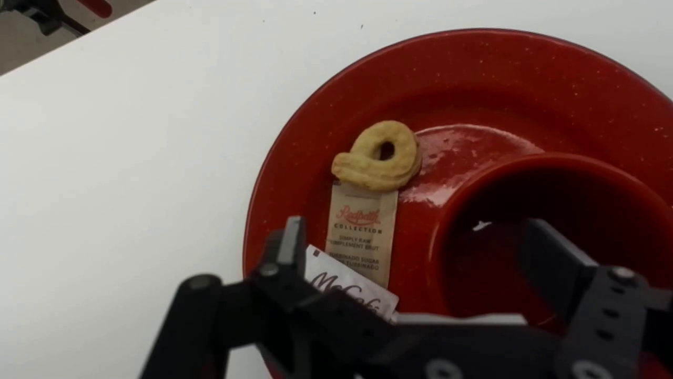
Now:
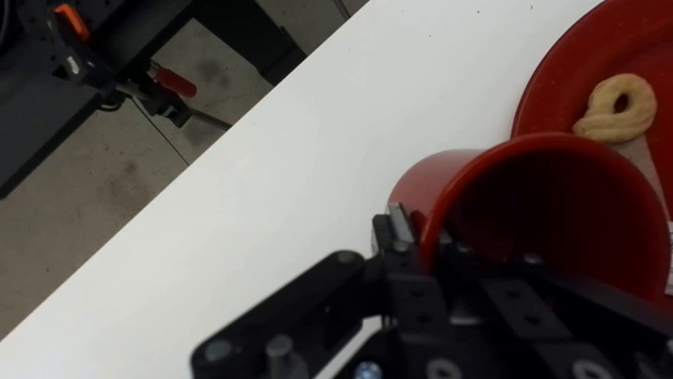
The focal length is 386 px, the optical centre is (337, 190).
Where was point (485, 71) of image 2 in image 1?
[295, 75]
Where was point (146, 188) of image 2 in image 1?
hidden
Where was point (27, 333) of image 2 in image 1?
out of view
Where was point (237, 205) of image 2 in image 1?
[34, 124]
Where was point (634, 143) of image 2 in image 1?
[388, 196]
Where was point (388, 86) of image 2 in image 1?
[207, 57]
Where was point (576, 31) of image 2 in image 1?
[368, 62]
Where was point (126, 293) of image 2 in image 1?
out of view
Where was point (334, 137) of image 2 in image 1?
[141, 90]
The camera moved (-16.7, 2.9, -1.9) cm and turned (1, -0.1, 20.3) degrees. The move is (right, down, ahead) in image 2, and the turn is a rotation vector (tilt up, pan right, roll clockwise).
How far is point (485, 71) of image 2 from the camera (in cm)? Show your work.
In image 1: (295, 75)
Lens distortion: small
Corrected for the turn = (295, 75) rotated by (-1, 0.1, -20.3) degrees = (260, 104)
Shift in x = 260 - 485 = -225 px
Pixels from centre = 260 - 337 = -77 px
Depth = (focal length * move right - pixels from centre * move ahead) / shift = (386 * (-16.7) - (-77) * (-1.9)) / (-225) = (-6446.2 - 146.3) / (-225) = -6592.5 / (-225) = 29.3 cm
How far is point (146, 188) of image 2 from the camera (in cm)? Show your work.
In image 1: hidden, so can't triangulate
Depth ~ 159.6 cm
